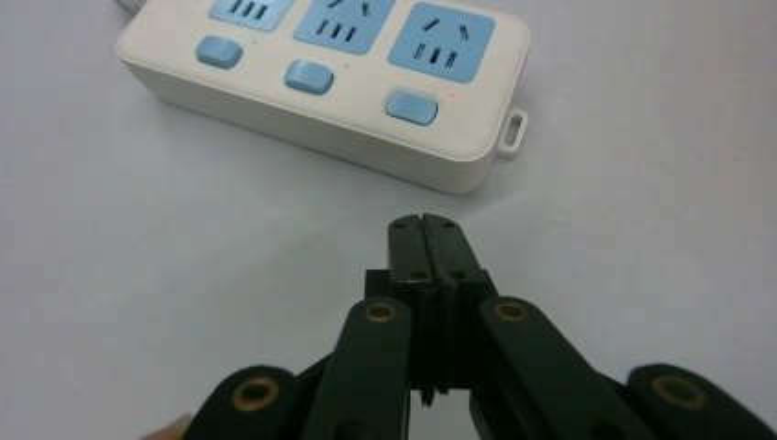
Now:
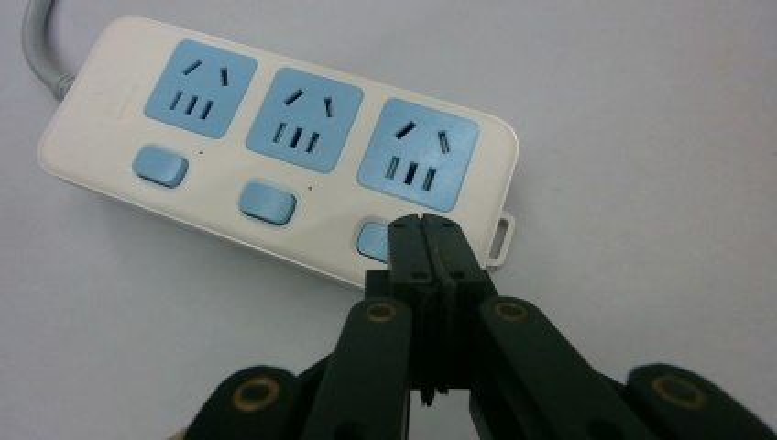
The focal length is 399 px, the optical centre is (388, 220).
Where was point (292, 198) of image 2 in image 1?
[330, 74]
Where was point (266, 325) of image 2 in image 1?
[297, 204]
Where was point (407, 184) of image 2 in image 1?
[432, 63]
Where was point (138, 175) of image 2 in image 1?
[199, 59]
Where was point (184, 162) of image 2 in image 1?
[239, 49]
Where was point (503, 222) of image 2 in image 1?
[516, 118]
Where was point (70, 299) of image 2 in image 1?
[123, 182]
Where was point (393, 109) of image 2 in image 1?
[420, 9]
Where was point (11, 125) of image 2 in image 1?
[89, 49]
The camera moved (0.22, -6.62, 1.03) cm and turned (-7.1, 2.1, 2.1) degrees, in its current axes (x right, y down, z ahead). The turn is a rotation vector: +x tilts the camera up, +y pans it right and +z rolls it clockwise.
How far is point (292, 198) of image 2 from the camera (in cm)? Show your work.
In image 1: (330, 74)
Lens distortion: small
Without the rotation = (330, 74) rotated by (7.1, -2.1, -2.1) degrees = (305, 16)
Parallax in y = 16 - 198 = -182 px
Pixels from centre = 16 - 220 = -204 px
Depth = (focal length × move down - pixels from centre × move ahead) / parallax = (399 × (-6.62) - (-204) × 1.03) / (-182) = (-2641.38 - (-210.12)) / (-182) = -2431.26 / (-182) = 13.4 cm
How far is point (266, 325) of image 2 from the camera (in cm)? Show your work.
In image 1: (297, 204)
Lens distortion: small
Without the rotation = (297, 204) rotated by (7.1, -2.1, -2.1) degrees = (279, 157)
Parallax in y = 157 - 325 = -168 px
Pixels from centre = 157 - 220 = -63 px
Depth = (focal length × move down - pixels from centre × move ahead) / parallax = (399 × (-6.62) - (-63) × 1.03) / (-168) = (-2641.38 - (-64.89)) / (-168) = -2576.49 / (-168) = 15.3 cm
